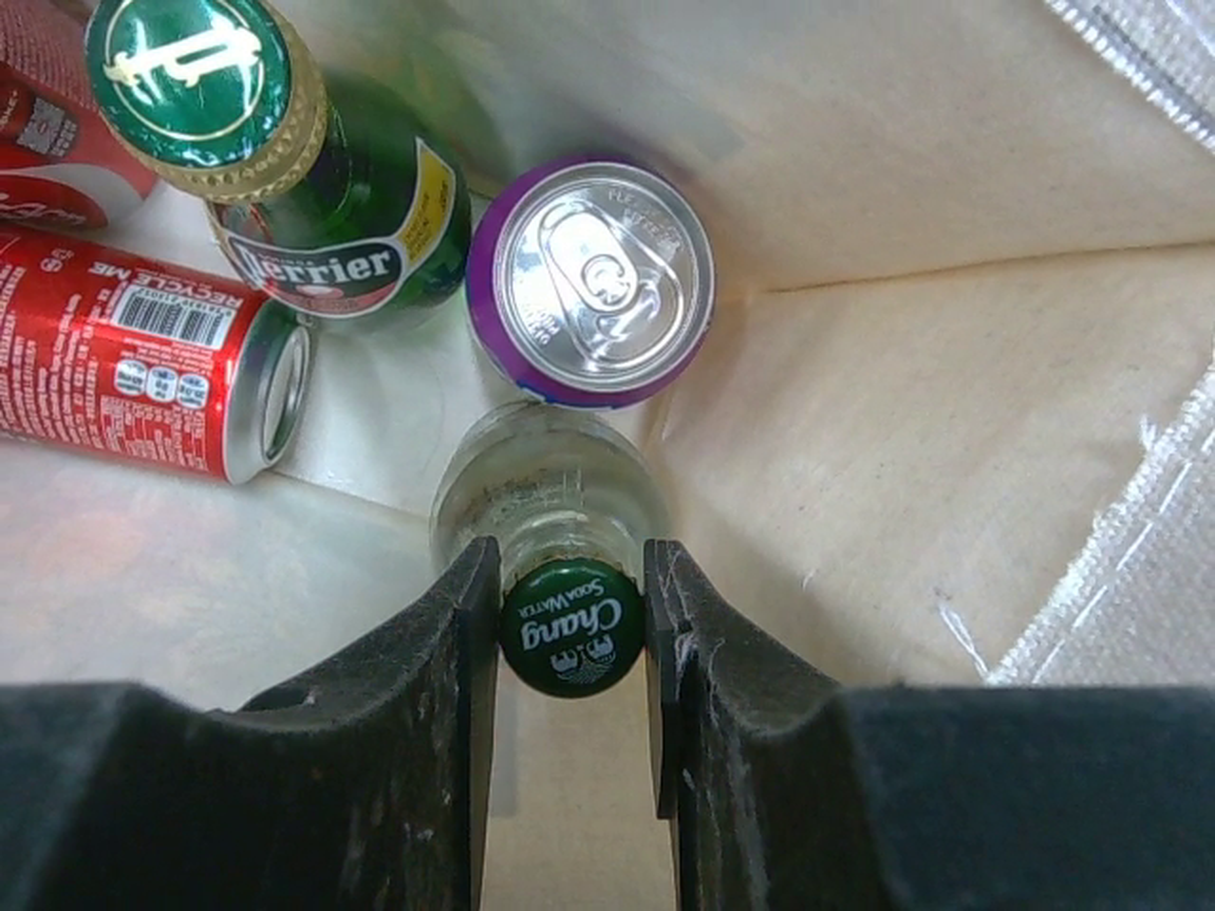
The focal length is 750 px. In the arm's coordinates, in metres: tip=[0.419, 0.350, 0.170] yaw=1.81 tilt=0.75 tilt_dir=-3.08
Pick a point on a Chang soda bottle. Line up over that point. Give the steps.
Chang soda bottle: pixel (553, 484)
Going straight down, the gripper lands at: (576, 550)
Offset right in the picture ≈ -0.001 m
Offset up in the picture ≈ 0.008 m
Picture right, in the arm's axes = (cos(yaw), sin(yaw)) = (cos(1.81), sin(1.81)) = (-0.237, 0.972)
Picture up, in the arm's axes = (-sin(yaw), cos(yaw)) = (-0.972, -0.237)
Move = offset right · picture right + offset up · picture up = -0.001 · (-0.237, 0.972) + 0.008 · (-0.972, -0.237) = (-0.008, -0.003) m
New position = tip + move = (0.419, 0.350) + (-0.008, -0.003) = (0.411, 0.347) m
Distance to move = √((-0.008)² + (-0.003)²) = 0.009 m
Lined up before the move (within 0.02 m)? 0.009 < 0.02, so yes
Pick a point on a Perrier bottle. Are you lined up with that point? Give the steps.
Perrier bottle: pixel (325, 181)
Going straight down, the gripper lands at: (576, 550)
Offset right in the picture ≈ -0.044 m
Offset up in the picture ≈ 0.068 m
Picture right, in the arm's axes = (cos(yaw), sin(yaw)) = (cos(1.81), sin(1.81)) = (-0.237, 0.972)
Picture up, in the arm's axes = (-sin(yaw), cos(yaw)) = (-0.972, -0.237)
Move = offset right · picture right + offset up · picture up = -0.044 · (-0.237, 0.972) + 0.068 · (-0.972, -0.237) = (-0.056, -0.059) m
New position = tip + move = (0.419, 0.350) + (-0.056, -0.059) = (0.363, 0.291) m
Distance to move = √((-0.056)² + (-0.059)²) = 0.081 m
Lined up (within 0.02 m)? 0.081 ≥ 0.02, so no
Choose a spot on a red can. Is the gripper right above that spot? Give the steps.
Red can: pixel (143, 350)
Going straight down, the gripper lands at: (576, 550)
Offset right in the picture ≈ -0.111 m
Offset up in the picture ≈ 0.039 m
Picture right, in the arm's axes = (cos(yaw), sin(yaw)) = (cos(1.81), sin(1.81)) = (-0.237, 0.972)
Picture up, in the arm's axes = (-sin(yaw), cos(yaw)) = (-0.972, -0.237)
Move = offset right · picture right + offset up · picture up = -0.111 · (-0.237, 0.972) + 0.039 · (-0.972, -0.237) = (-0.012, -0.117) m
New position = tip + move = (0.419, 0.350) + (-0.012, -0.117) = (0.407, 0.233) m
Distance to move = √((-0.012)² + (-0.117)²) = 0.118 m
Lined up (within 0.02 m)? 0.118 ≥ 0.02, so no
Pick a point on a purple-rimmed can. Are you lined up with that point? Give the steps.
Purple-rimmed can: pixel (593, 283)
Going straight down, the gripper lands at: (576, 550)
Offset right in the picture ≈ 0.009 m
Offset up in the picture ≈ 0.054 m
Picture right, in the arm's axes = (cos(yaw), sin(yaw)) = (cos(1.81), sin(1.81)) = (-0.237, 0.972)
Picture up, in the arm's axes = (-sin(yaw), cos(yaw)) = (-0.972, -0.237)
Move = offset right · picture right + offset up · picture up = 0.009 · (-0.237, 0.972) + 0.054 · (-0.972, -0.237) = (-0.055, -0.004) m
New position = tip + move = (0.419, 0.350) + (-0.055, -0.004) = (0.364, 0.346) m
Distance to move = √((-0.055)² + (-0.004)²) = 0.055 m
Lined up (within 0.02 m)? 0.055 ≥ 0.02, so no
